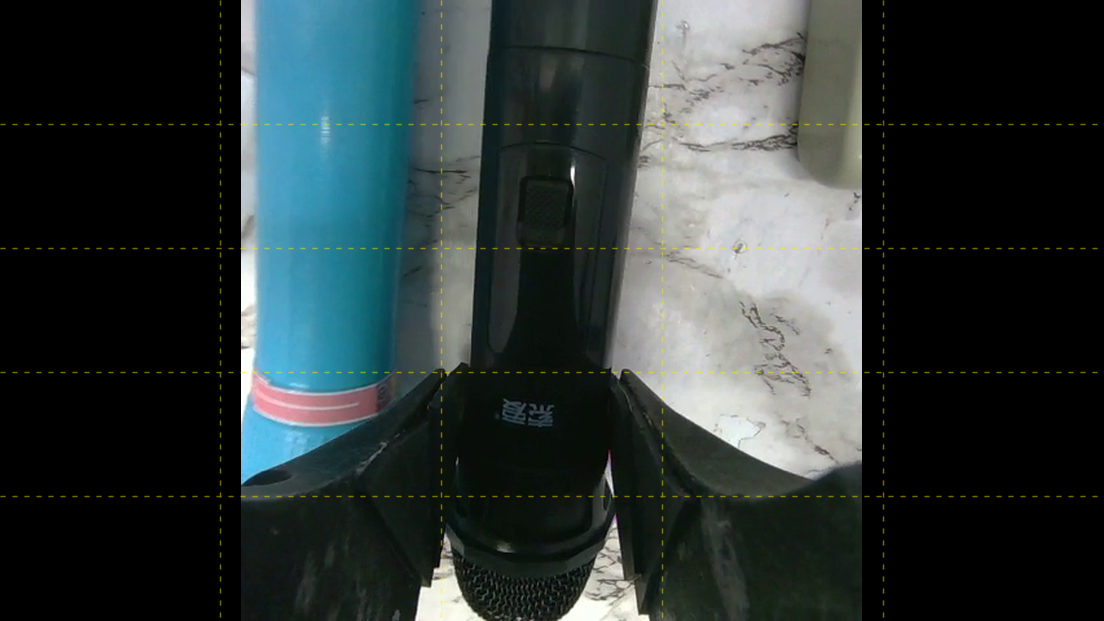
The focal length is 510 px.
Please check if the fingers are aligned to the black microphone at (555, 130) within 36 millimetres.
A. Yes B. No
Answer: B.
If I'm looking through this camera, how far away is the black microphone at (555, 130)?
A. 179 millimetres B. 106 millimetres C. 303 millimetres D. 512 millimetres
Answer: B.
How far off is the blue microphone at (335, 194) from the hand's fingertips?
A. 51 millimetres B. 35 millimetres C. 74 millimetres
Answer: C.
